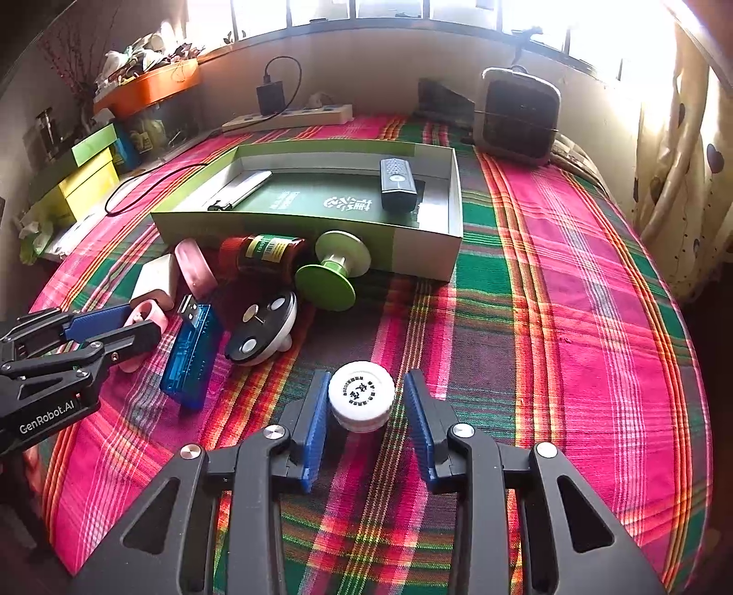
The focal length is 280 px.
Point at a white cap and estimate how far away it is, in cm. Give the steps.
Pixel: (362, 396)
Edge pixels: (362, 360), (362, 433)
Size in the image = 433 - 360 = 73 px
True size ~ 3.0 cm
Distance = focal length * true size / size in the image = 280 * 3.0 / 73 = 11.5 cm
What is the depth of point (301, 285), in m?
0.145
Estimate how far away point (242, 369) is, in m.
0.134
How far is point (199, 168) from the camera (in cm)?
32.9
